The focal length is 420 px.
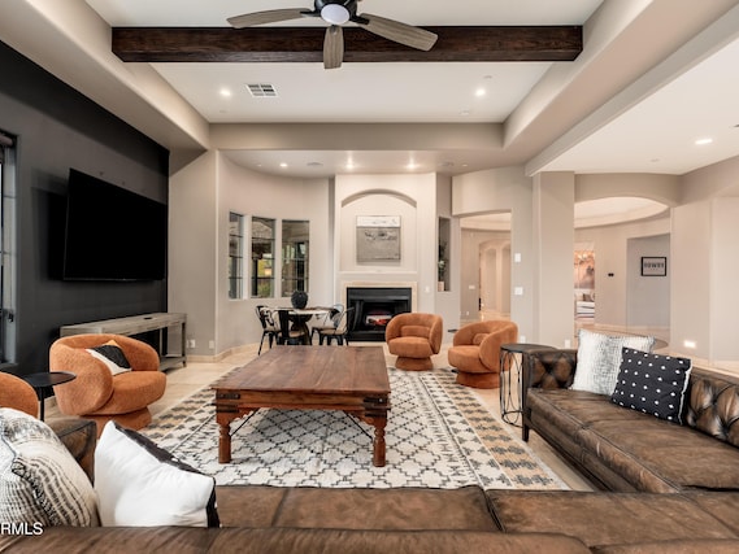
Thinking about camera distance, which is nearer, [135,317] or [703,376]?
[703,376]

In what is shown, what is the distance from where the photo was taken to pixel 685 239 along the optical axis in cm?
647

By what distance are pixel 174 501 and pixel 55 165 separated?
4205mm

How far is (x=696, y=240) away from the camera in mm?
6255

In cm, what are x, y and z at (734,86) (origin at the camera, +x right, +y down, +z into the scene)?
(288, -151, 333)

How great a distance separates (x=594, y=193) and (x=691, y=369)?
15.0ft

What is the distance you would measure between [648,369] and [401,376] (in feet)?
9.70

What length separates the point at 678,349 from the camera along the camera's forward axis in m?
6.51

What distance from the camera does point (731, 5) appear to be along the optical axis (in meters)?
2.70

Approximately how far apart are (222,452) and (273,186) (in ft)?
18.2

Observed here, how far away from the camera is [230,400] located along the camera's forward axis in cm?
276

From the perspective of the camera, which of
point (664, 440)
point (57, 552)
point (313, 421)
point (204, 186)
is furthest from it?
point (204, 186)

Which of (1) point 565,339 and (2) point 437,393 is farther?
(1) point 565,339

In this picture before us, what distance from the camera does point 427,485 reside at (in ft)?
8.11

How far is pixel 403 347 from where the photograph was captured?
5.34 m

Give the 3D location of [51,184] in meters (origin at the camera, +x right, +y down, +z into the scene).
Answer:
(-2.99, -0.87, 3.89)

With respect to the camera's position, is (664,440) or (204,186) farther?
(204,186)

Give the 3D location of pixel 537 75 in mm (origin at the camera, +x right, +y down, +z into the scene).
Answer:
(1765, -2125, 4426)

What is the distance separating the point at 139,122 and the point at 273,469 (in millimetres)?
4391

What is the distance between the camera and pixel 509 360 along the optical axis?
385 centimetres

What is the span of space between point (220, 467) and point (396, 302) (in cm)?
506

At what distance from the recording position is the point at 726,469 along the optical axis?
5.83 feet

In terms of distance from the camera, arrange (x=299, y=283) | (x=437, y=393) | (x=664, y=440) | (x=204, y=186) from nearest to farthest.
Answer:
(x=664, y=440), (x=437, y=393), (x=204, y=186), (x=299, y=283)
